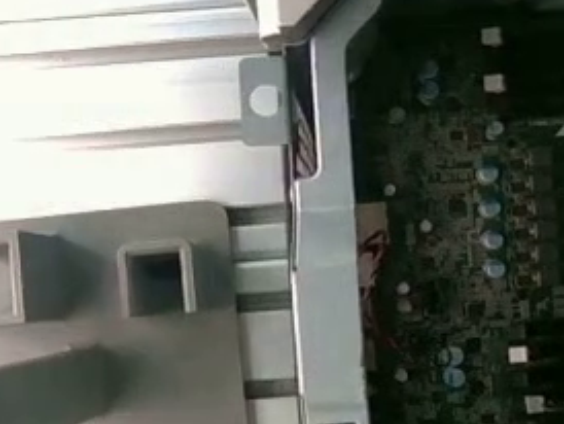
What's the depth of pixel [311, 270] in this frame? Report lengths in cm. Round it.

21cm

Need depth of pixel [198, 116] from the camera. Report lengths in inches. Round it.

15in

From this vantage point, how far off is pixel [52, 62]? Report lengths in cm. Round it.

40cm

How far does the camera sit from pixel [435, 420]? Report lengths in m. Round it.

0.35m

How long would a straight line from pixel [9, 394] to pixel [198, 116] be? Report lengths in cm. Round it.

16cm

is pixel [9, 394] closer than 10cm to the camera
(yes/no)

no

